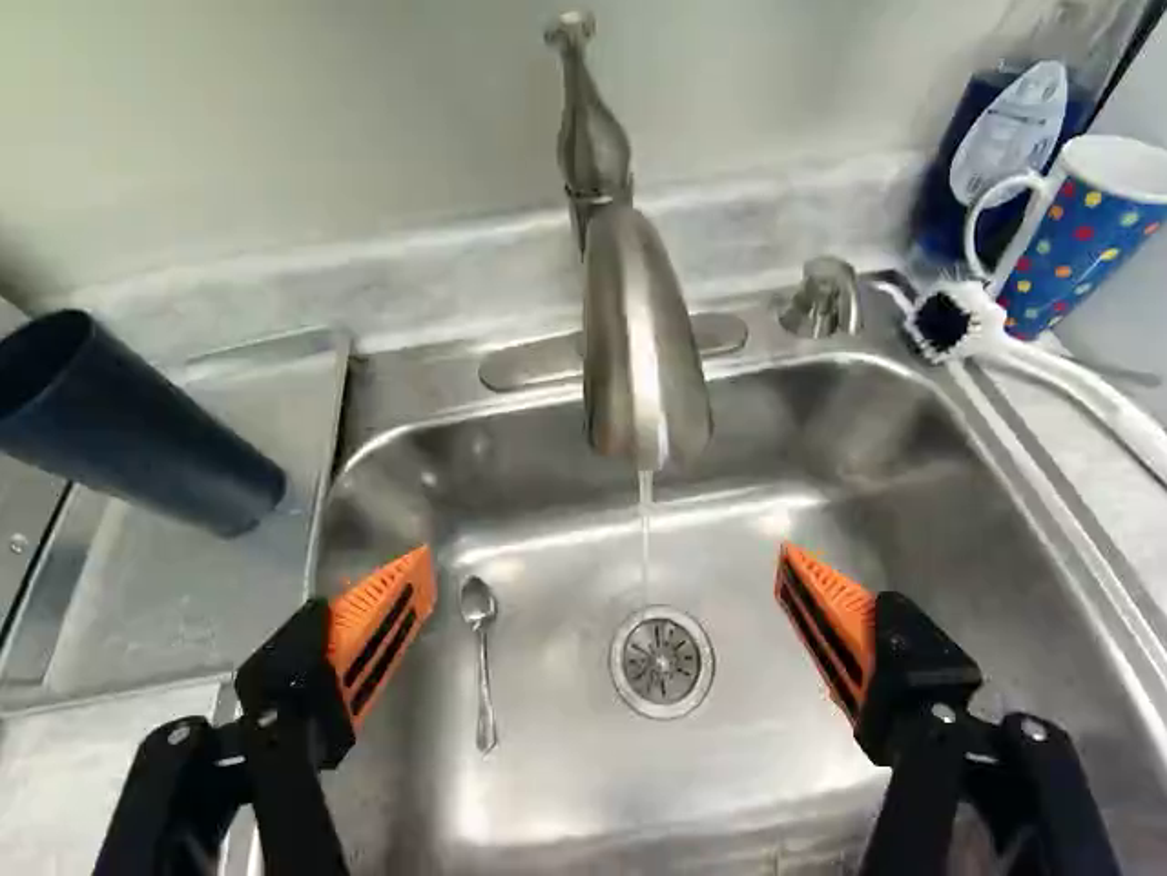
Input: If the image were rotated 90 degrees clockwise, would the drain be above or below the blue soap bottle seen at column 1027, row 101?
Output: above
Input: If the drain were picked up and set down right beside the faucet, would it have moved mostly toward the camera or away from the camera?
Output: toward the camera
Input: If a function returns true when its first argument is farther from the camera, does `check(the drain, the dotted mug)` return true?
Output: yes
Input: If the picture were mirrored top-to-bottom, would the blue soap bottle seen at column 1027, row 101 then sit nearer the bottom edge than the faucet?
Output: yes
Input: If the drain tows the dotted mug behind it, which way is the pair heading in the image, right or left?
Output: left
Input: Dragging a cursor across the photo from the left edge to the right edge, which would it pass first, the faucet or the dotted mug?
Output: the faucet
